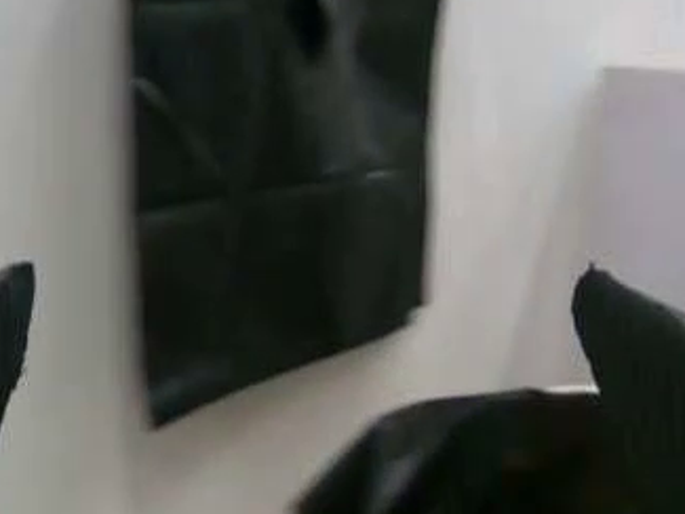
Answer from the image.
[request] Tell me the distance between the camera and the spot at (157, 167). (in centimetres)
[reply] 43.7
[request] How far is the spot at (635, 119) from me, looking through this camera, in centimetres?
[reply] 78.7
[request] What is the distance between the spot at (157, 167) and the spot at (68, 407), measured point to point, in centimetres?
[reply] 15.2
